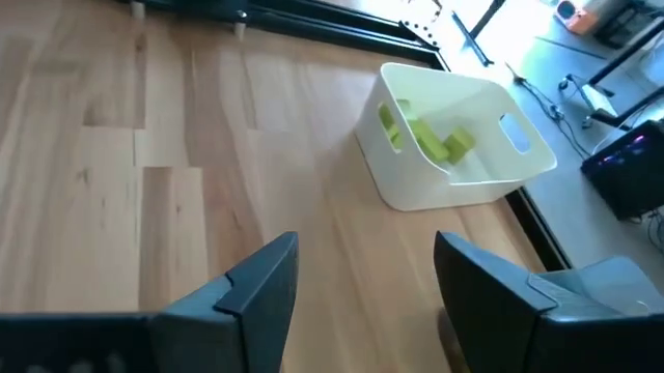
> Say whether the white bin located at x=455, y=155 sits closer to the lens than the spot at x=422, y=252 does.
no
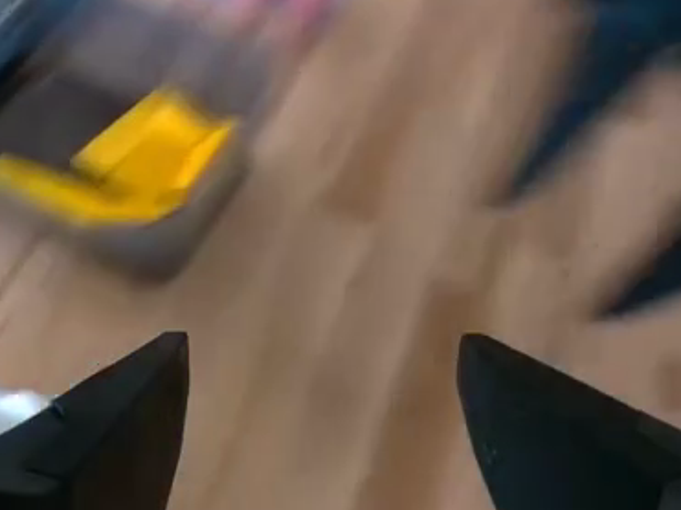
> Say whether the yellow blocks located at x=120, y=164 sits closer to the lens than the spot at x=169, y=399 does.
no
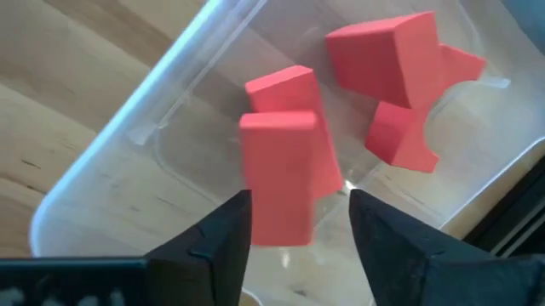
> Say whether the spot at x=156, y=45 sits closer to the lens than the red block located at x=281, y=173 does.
no
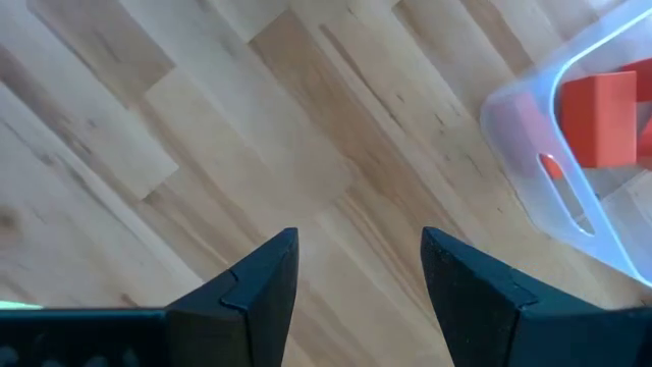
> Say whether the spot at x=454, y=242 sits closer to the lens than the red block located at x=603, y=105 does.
yes
